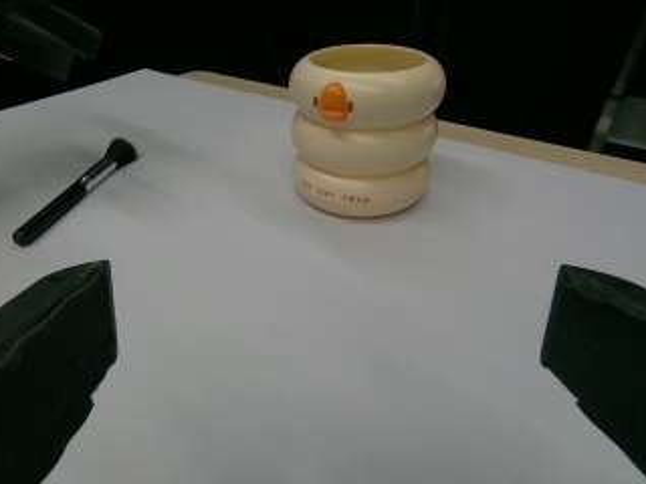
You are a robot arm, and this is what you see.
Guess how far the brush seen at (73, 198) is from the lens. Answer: 13 in
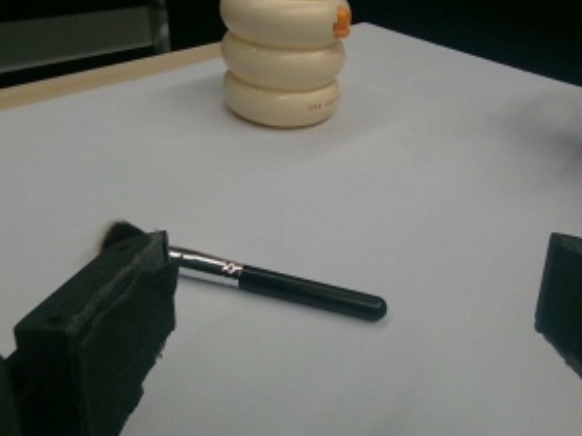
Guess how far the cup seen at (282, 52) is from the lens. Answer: 13 in
